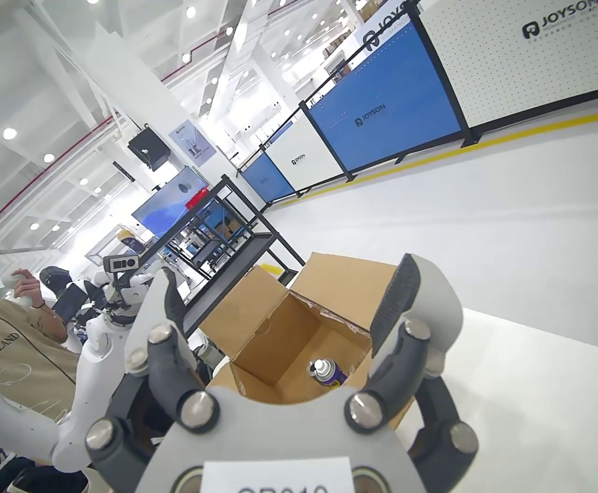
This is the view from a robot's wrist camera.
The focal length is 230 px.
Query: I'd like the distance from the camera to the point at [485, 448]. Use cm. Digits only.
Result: 27.5
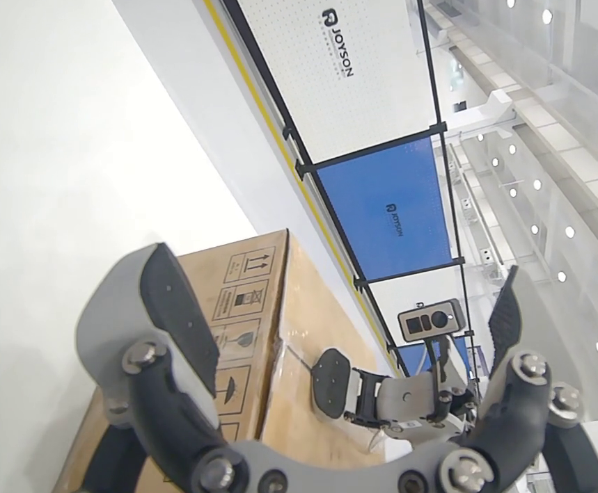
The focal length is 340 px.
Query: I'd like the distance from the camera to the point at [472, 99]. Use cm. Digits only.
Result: 722.0
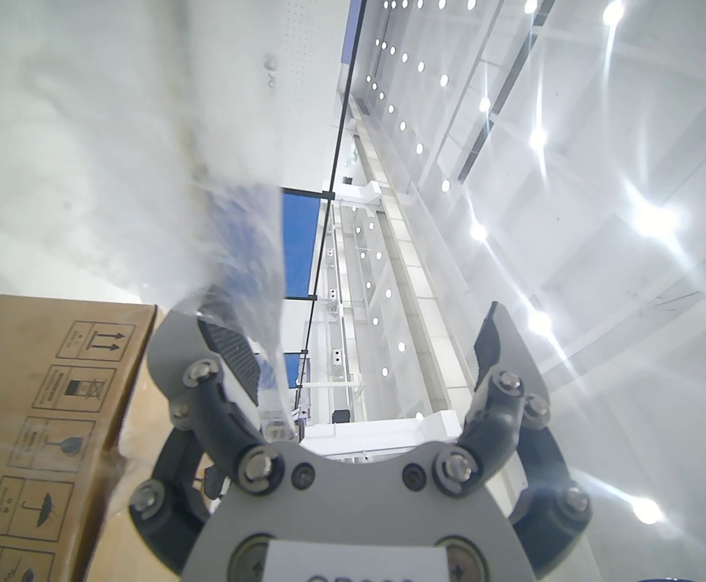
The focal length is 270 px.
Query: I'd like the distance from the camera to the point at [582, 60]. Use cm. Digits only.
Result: 329.5
